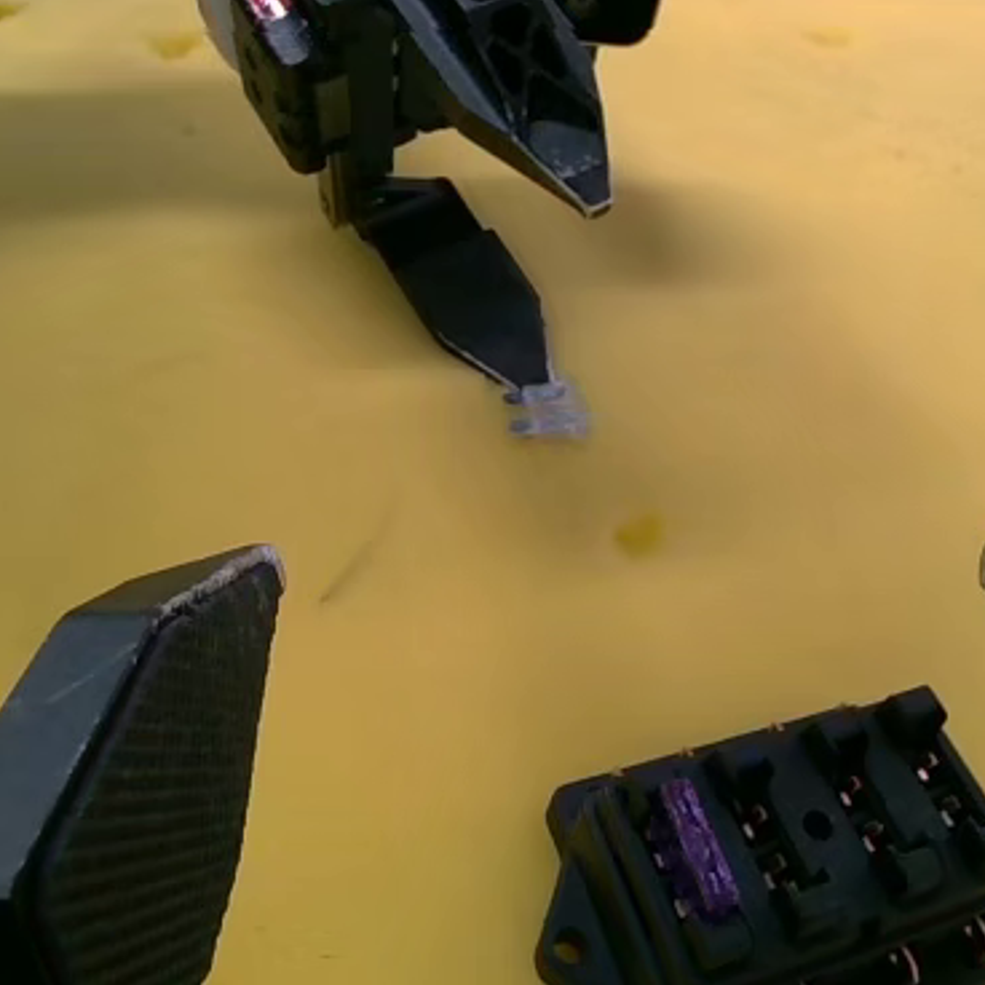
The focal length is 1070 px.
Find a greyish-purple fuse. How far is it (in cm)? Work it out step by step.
Pixel: (683, 833)
Endpoints: (661, 785), (719, 920)
Apparent span = sqrt((719 - 661)**2 + (920 - 785)**2) = 147 px
Real span ~ 2.1 cm
Depth = focal length * real span / apparent span = 1070 * 2.1 / 147 = 15.3 cm
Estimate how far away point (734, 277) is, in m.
0.31
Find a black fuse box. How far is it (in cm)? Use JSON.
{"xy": [777, 892], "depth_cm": 15.6}
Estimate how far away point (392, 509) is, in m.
0.23
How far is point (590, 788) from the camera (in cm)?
18.4
